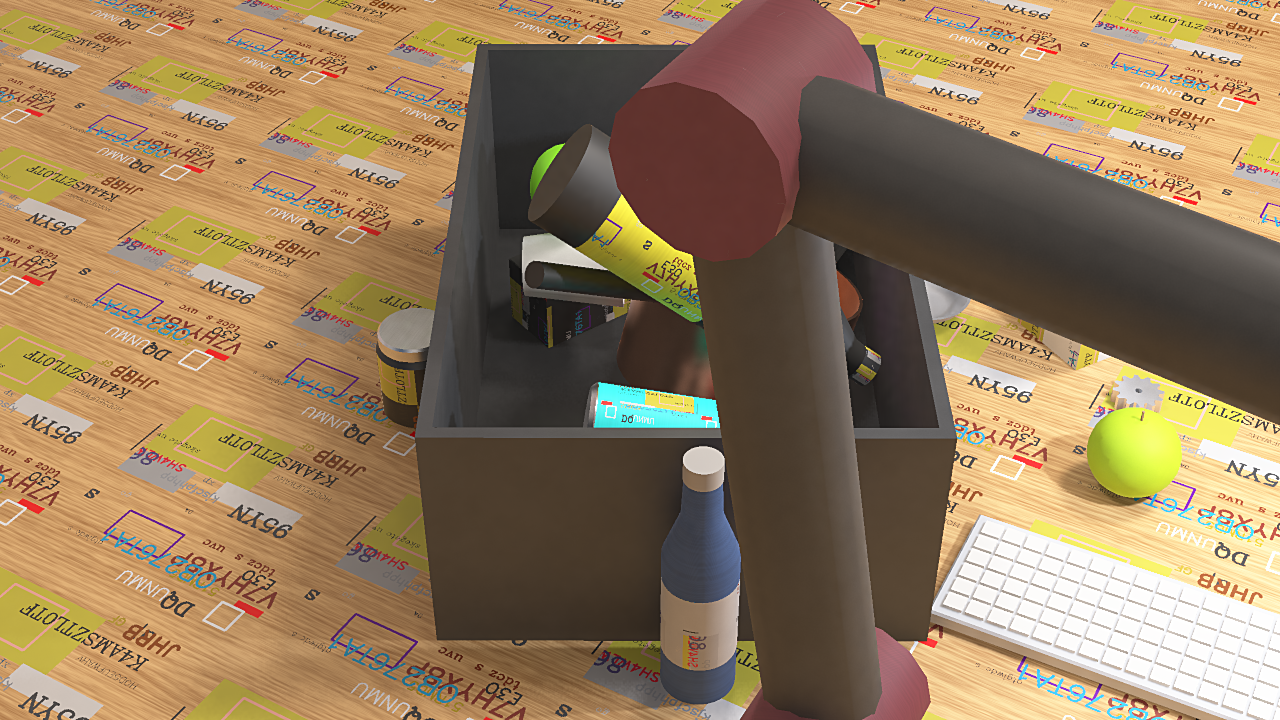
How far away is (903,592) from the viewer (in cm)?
138.6

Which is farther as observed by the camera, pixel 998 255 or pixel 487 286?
pixel 487 286

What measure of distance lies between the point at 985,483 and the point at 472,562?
1.603 feet

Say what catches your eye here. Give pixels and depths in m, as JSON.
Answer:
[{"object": "bottle", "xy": [700, 587], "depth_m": 1.288}]

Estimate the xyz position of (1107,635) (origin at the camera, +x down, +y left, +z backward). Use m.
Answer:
(0.222, -0.376, -1.404)

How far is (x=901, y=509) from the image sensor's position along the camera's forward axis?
132.9cm

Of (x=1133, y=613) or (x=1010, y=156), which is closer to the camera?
(x=1010, y=156)

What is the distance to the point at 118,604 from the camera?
4.774 ft

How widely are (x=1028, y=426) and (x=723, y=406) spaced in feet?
2.392

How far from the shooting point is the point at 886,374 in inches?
62.19

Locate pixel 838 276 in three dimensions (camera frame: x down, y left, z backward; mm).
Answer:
(-77, -183, -1603)

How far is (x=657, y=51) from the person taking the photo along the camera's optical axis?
1.745 metres

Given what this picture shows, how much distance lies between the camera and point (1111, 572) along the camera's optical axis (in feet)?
4.799

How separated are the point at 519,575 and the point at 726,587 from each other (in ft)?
0.583

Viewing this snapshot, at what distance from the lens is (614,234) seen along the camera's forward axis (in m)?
1.326

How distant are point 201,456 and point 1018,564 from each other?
73.8 cm

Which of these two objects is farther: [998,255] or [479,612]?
[479,612]

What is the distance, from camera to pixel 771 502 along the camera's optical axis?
0.990 metres
